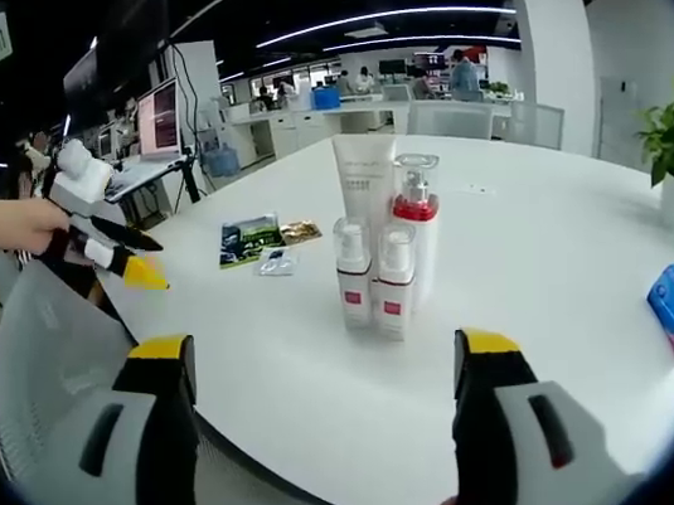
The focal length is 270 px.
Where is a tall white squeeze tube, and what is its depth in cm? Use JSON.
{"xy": [364, 156], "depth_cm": 22.9}
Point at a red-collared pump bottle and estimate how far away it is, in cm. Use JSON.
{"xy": [417, 169], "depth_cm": 20.7}
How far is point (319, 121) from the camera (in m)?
2.704
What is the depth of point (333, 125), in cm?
282.4
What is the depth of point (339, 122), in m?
2.957
